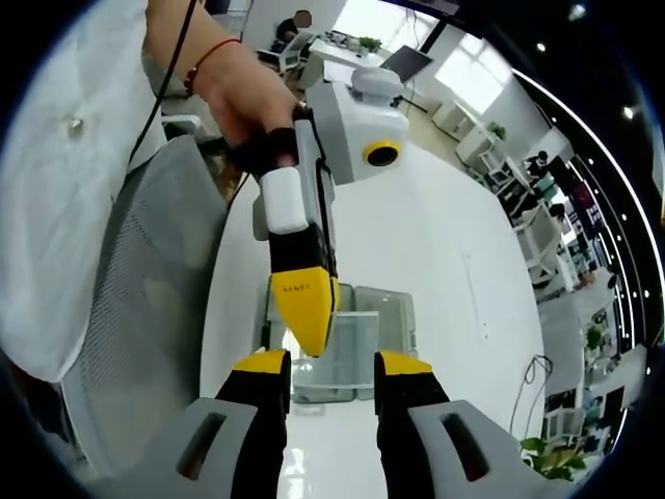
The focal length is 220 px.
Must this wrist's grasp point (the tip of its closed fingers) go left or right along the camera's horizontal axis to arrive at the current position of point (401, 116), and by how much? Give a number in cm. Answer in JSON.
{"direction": "right", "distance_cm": 4.1}

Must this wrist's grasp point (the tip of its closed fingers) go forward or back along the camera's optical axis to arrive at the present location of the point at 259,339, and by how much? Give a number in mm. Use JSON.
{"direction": "forward", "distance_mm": 140}

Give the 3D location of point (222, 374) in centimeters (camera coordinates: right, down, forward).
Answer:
(-14.1, 15.5, 22.5)

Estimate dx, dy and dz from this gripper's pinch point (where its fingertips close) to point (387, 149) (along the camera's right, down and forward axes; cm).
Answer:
(3.3, -13.4, 1.0)

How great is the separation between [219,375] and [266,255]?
0.19m

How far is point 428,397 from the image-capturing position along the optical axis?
6.0cm

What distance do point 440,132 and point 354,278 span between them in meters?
4.54

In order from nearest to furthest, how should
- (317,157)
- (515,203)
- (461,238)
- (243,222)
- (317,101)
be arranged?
(317,101) < (317,157) < (243,222) < (461,238) < (515,203)

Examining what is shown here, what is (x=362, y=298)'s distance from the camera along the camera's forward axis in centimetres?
31.9

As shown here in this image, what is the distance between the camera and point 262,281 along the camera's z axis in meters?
0.30

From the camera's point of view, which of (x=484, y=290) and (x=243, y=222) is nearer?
(x=243, y=222)

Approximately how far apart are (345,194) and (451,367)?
1.391ft

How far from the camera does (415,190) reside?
0.58 meters

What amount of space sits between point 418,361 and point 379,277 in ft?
0.99

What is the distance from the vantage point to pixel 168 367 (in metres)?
0.18

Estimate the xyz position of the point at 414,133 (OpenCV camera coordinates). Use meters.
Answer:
(1.225, -1.825, 2.816)

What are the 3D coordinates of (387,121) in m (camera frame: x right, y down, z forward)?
(0.033, -0.083, 0.116)

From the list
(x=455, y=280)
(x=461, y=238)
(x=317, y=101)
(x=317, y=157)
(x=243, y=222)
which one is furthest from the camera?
(x=461, y=238)

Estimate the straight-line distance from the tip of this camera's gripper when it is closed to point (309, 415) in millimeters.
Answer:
196

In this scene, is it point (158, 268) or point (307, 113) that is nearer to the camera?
point (307, 113)

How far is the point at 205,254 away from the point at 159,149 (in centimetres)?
16.7

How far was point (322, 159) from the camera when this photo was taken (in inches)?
5.72

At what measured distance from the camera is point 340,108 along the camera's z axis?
10.8 cm

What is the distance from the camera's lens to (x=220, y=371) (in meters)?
0.23

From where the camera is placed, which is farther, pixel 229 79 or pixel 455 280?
pixel 455 280

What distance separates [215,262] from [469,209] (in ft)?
2.62

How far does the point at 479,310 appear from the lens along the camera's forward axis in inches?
18.17
